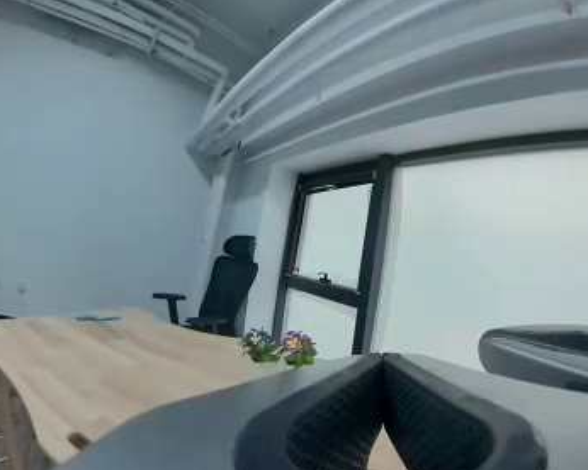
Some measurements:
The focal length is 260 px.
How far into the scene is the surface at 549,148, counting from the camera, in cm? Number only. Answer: 73.3
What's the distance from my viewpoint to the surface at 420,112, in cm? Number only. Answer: 99.9
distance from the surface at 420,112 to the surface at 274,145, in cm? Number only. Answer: 136.7
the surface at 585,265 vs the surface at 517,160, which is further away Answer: surface at 517,160
